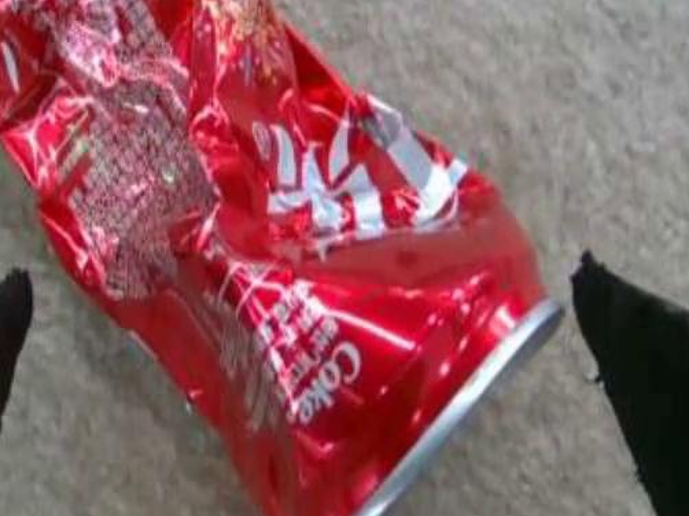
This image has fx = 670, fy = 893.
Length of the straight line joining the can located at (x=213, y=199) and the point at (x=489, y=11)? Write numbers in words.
One hundred millimetres
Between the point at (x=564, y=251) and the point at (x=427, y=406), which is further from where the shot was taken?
The point at (x=564, y=251)
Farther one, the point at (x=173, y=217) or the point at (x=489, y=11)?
The point at (x=489, y=11)
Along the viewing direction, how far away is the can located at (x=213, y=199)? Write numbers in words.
One hundred ten millimetres
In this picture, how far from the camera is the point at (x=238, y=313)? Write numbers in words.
One hundred two millimetres
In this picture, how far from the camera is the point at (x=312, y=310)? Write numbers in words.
One hundred millimetres
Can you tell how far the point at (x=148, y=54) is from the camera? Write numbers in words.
One hundred sixteen millimetres
